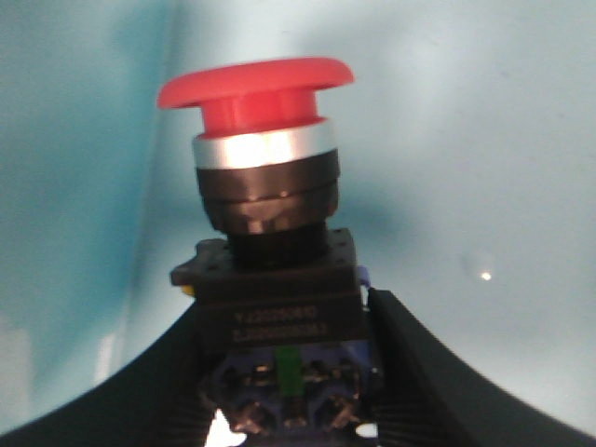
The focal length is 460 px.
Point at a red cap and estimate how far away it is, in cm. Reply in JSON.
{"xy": [257, 97], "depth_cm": 8.2}
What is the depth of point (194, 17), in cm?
16.3
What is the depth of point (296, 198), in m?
0.084
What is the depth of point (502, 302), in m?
0.159
